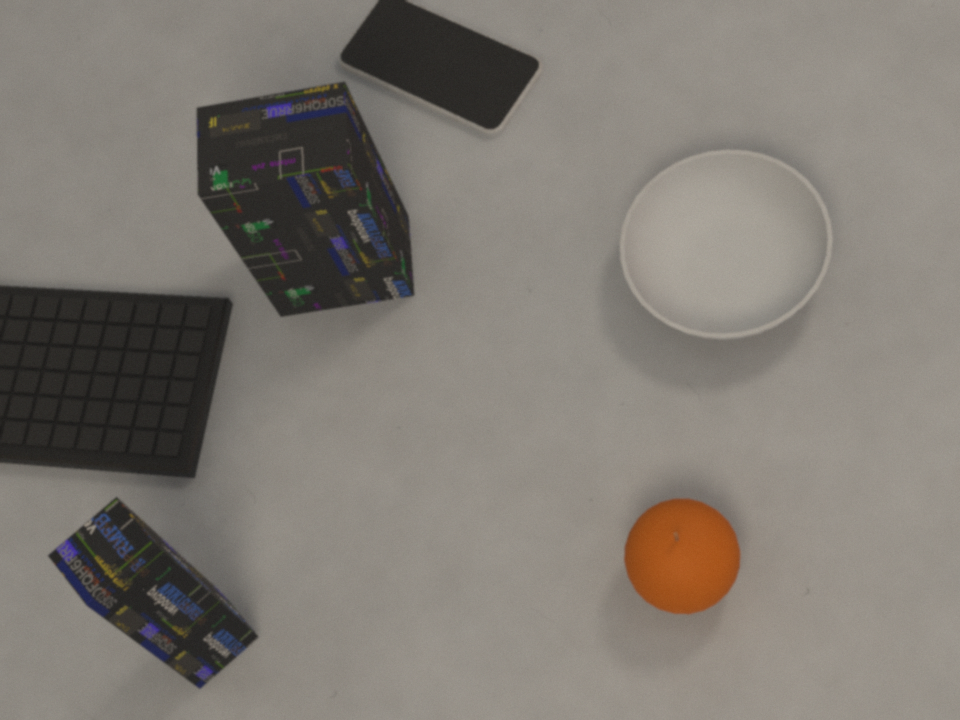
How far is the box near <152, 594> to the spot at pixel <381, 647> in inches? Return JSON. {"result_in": 7.0}
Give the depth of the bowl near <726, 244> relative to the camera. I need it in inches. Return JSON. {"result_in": 48.2}
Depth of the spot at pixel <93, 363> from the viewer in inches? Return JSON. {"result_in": 49.8}
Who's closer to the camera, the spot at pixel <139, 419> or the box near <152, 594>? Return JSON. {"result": "box near <152, 594>"}
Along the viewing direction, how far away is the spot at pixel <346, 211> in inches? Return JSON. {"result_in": 45.0}
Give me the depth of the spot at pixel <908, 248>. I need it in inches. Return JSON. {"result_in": 47.3}
